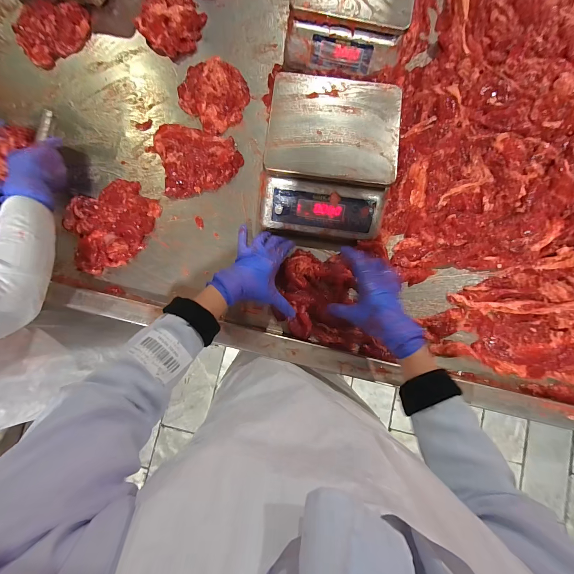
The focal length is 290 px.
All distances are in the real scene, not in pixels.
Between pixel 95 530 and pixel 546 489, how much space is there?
1801 millimetres

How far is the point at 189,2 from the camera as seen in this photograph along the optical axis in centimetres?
63.6

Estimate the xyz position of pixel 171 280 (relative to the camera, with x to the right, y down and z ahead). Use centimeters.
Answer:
(-22.2, -1.3, 55.7)

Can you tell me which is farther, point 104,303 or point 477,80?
point 477,80

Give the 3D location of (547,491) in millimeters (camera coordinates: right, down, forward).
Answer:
(1125, 882, 1247)

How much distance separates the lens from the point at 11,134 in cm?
52.1

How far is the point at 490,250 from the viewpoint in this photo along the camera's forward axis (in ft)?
1.839

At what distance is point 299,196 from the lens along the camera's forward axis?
51.4 centimetres

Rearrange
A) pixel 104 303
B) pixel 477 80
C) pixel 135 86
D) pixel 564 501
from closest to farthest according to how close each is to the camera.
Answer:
pixel 104 303 → pixel 477 80 → pixel 135 86 → pixel 564 501

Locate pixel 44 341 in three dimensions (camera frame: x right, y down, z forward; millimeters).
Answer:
(-486, 109, 581)

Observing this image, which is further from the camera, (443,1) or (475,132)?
(443,1)

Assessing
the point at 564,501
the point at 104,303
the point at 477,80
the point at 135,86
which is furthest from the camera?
the point at 564,501

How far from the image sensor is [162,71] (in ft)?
2.073

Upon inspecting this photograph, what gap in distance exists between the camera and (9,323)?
1.298 feet

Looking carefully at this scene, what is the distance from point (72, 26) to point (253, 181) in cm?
52.5

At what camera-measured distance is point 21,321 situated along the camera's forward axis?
41.3cm

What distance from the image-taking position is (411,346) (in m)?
0.385

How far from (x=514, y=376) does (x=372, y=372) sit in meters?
0.273

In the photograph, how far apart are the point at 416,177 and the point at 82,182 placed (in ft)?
2.221

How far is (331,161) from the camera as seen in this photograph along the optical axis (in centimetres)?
49.3

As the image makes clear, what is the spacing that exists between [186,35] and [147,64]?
0.106 metres

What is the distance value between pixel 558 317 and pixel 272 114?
630 mm

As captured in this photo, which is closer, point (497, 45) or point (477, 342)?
point (477, 342)
